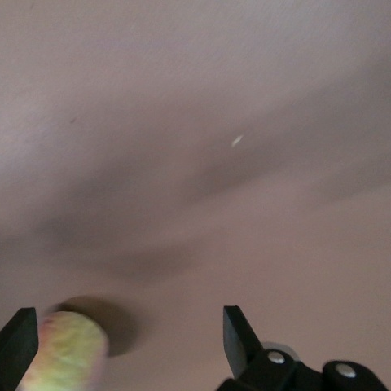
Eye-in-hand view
- Does the peach @ <64, 350> lie on the left-hand or right-hand side of the gripper?
- Left
- In the gripper frame, how far must I translate up or down so I'm aligned with the peach @ <64, 350>?
- 7.9 cm down
- How far must I push the gripper forward so the fingertips line up with the peach @ <64, 350>?
- 8.9 cm
